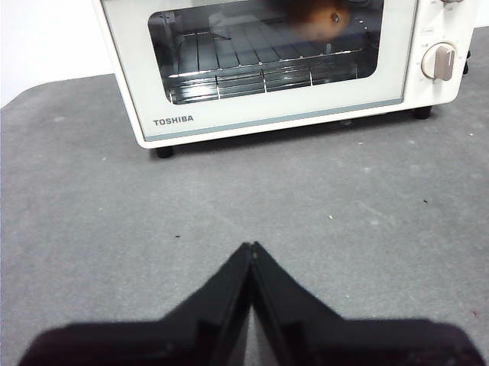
- distance gripper fingertips→the potato at (318,17), in m?
- roughly 0.291 metres
